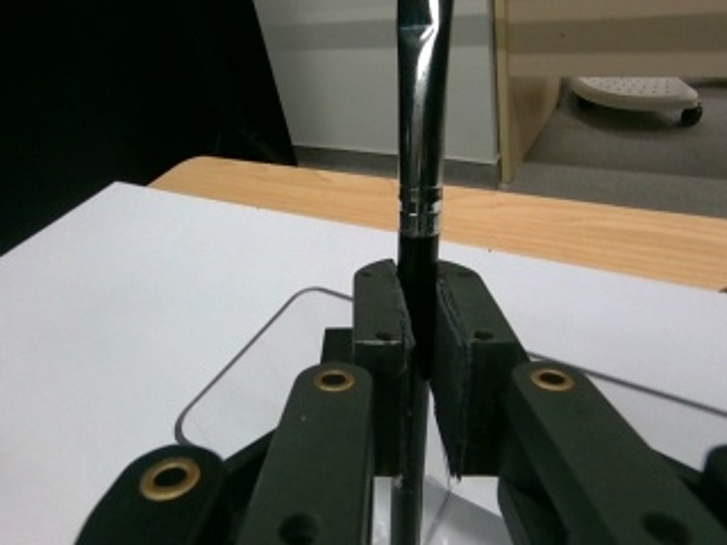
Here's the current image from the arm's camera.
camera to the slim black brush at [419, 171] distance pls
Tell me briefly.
Looks like 3.4 in.
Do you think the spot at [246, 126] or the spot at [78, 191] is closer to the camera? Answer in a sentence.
I'd say the spot at [78, 191].
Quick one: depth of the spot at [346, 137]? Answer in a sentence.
The spot at [346, 137] sits about 62.9 in away.
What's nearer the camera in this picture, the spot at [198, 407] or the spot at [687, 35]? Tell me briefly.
the spot at [198, 407]
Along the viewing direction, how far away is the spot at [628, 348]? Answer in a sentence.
It's roughly 9.3 in from the lens.
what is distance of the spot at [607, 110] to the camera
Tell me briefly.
About 66.2 in from the camera.
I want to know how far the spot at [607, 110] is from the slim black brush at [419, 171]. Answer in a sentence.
It's about 73.9 in.
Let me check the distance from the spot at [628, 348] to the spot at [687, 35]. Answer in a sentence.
I'd say 43.5 in.
